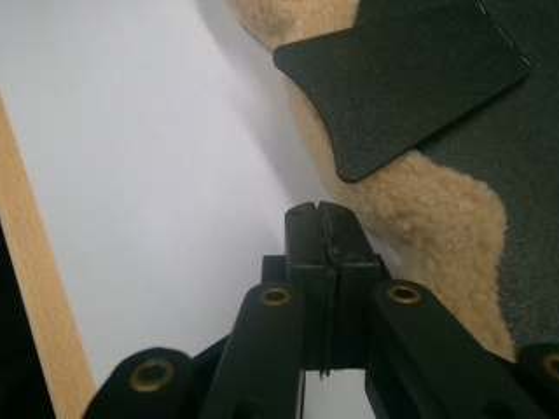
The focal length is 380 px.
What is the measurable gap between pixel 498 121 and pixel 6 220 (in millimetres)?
191

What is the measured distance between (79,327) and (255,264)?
6.6 centimetres

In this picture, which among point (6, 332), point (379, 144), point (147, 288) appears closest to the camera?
point (379, 144)

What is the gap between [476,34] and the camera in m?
0.12

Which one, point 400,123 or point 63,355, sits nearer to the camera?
point 400,123

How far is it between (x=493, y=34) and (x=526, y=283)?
0.08m

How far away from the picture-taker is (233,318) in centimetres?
13.0

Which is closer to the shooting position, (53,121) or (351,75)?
(351,75)

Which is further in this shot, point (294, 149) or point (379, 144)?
point (294, 149)

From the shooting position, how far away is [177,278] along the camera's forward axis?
135 mm

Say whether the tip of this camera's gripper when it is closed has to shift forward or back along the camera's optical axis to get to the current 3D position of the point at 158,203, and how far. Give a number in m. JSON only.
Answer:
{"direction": "forward", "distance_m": 0.032}

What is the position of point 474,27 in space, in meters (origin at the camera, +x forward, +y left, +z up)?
(0.122, -0.064, 0.060)

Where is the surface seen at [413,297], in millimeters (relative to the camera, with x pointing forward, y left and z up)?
(70, -25, -16)

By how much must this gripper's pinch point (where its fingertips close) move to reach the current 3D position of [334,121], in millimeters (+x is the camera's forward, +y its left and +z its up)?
(1, -6, 33)

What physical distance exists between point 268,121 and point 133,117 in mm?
56

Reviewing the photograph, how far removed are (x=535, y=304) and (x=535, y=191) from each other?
3.3cm

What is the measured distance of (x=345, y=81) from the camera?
0.12 metres

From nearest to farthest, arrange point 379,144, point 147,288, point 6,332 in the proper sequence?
point 379,144 → point 147,288 → point 6,332

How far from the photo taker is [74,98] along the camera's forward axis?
161 mm

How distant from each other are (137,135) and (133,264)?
0.172ft

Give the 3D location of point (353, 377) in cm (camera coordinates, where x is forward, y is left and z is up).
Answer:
(11.0, -2.2, -4.9)

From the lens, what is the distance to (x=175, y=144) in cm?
15.1

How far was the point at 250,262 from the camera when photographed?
13.4 centimetres

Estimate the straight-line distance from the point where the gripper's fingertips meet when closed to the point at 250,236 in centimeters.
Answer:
3.3

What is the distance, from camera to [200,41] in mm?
165

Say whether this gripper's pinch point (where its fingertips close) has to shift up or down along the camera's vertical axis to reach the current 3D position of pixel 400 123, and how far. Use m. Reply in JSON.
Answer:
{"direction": "up", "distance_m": 0.032}

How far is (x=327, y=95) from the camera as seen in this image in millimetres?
116
